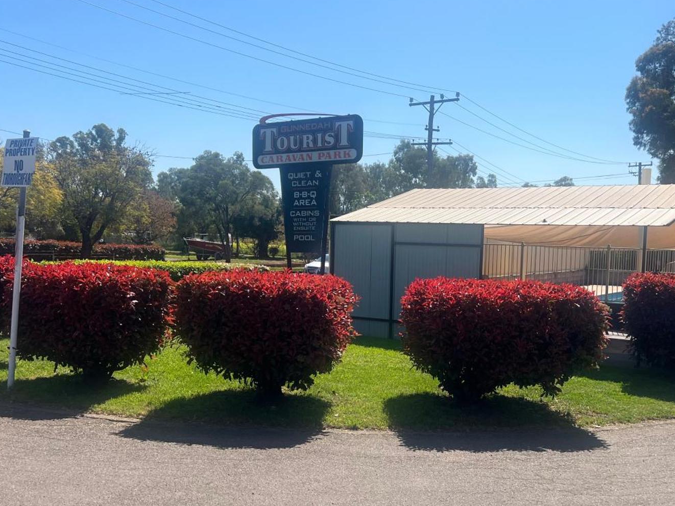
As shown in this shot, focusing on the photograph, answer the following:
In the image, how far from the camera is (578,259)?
18162 mm

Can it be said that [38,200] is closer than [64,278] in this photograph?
No

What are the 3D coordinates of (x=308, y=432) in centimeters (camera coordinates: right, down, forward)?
(-29, 179, 791)

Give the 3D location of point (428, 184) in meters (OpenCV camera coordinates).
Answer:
(4.20, -3.15, 37.05)

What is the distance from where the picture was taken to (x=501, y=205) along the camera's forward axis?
62.3ft

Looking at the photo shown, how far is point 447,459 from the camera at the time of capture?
23.1 feet

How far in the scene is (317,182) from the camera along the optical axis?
488 inches

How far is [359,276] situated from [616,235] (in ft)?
27.5

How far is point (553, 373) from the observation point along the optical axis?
8.47 m

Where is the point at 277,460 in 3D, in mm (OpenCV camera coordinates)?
(-517, 1789, 6860)

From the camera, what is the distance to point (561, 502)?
19.1ft

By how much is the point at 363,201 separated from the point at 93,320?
56313 mm

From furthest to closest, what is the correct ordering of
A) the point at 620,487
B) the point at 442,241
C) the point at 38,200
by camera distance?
the point at 38,200, the point at 442,241, the point at 620,487

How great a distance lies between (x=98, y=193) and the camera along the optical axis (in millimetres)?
41559

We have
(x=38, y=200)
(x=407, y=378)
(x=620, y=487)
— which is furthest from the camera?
(x=38, y=200)

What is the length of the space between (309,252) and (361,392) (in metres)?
3.92

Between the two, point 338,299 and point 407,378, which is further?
point 407,378

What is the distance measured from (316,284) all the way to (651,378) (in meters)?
5.65

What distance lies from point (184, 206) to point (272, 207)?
6196 mm

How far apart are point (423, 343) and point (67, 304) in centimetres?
410

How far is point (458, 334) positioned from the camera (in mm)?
8484

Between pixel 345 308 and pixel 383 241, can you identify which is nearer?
pixel 345 308

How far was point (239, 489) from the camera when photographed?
597cm
